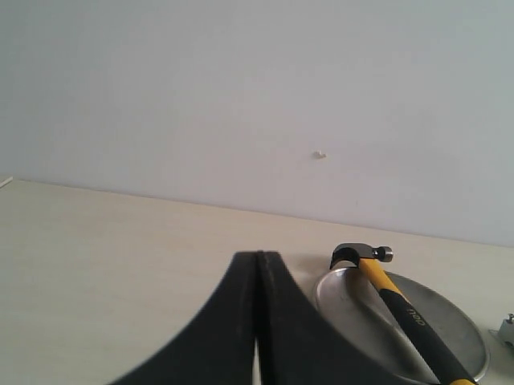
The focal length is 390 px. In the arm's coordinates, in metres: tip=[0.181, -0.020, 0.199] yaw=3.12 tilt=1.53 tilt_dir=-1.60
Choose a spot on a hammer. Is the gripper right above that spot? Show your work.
Hammer: at (443, 362)
Spot straight below the gripper: below the image
Offset right in the image ≈ 0.212 m
Offset up in the image ≈ 0.183 m
Image right, in the arm's axes = (cos(yaw), sin(yaw)) = (cos(3.12), sin(3.12)) = (-1.000, 0.022)
Image up, in the arm's axes = (-sin(yaw), cos(yaw)) = (-0.022, -1.000)
Move = offset right · image right + offset up · image up = 0.212 · (-1.000, 0.022) + 0.183 · (-0.022, -1.000) = (-0.216, -0.178) m
Goal = tip + move = (0.181, -0.020) + (-0.216, -0.178) = (-0.035, -0.198) m
Distance to move = √((-0.216)² + (-0.178)²) = 0.280 m
Lined up (within 0.02 m)? 0.280 ≥ 0.02, so no
